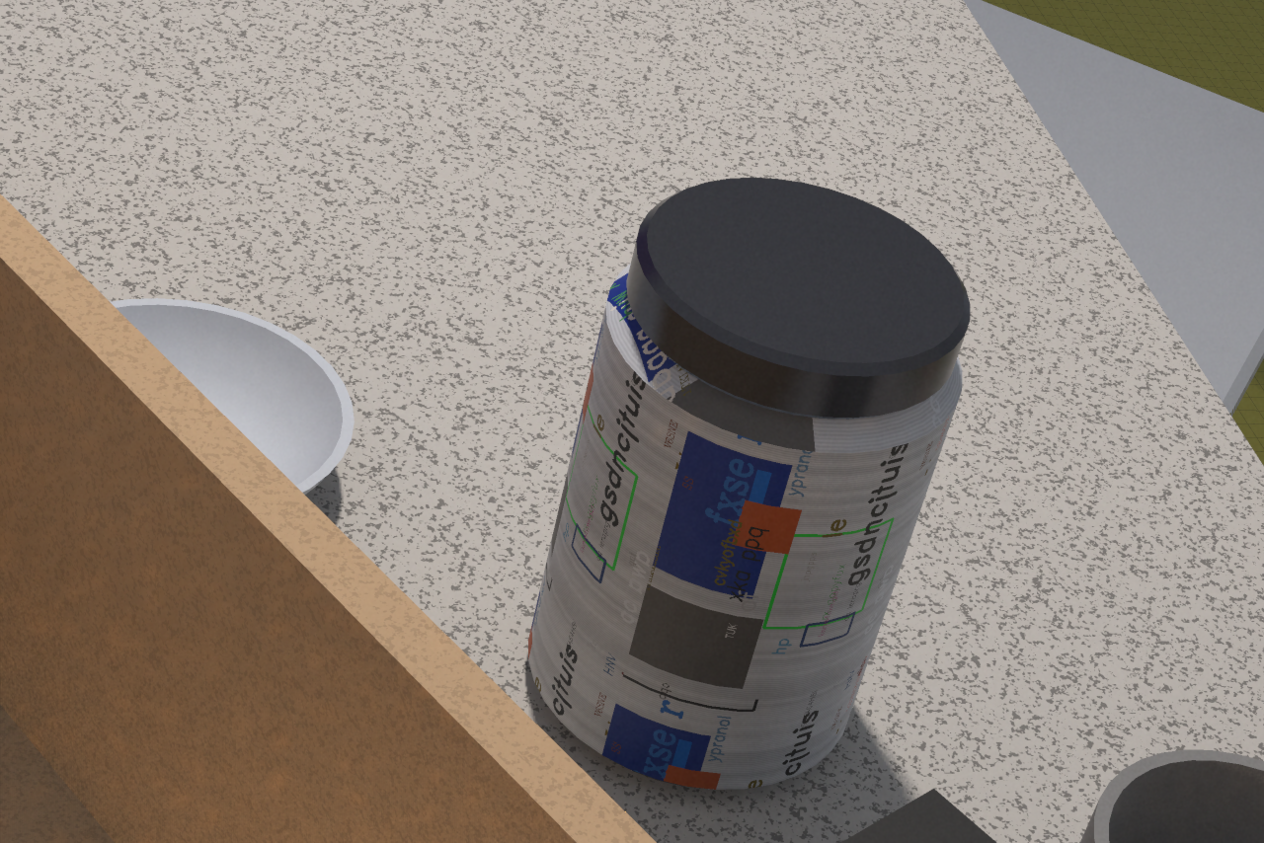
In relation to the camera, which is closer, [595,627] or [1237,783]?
[1237,783]

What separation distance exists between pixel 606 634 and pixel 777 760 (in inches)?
2.10

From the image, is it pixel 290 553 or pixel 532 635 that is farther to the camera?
pixel 532 635

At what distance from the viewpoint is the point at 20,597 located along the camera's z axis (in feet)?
1.740

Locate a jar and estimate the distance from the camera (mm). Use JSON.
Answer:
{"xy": [746, 480], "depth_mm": 522}

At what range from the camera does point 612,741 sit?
57.5cm

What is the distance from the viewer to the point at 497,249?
0.756m

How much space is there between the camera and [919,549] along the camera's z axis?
0.676 meters

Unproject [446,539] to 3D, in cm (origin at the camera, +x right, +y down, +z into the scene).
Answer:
(-4.9, 3.1, 64.0)

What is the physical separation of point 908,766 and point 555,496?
4.93 inches

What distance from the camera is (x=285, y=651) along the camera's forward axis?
449 mm

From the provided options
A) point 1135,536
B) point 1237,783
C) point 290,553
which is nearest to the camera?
point 290,553

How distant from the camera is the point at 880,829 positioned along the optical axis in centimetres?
52.7

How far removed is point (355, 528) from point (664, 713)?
0.376 feet

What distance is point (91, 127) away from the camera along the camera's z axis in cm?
76.5

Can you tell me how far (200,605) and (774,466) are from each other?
0.415 ft

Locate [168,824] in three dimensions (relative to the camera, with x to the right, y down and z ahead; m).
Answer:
(-0.096, 0.084, 0.506)

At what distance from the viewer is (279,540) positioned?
439 millimetres
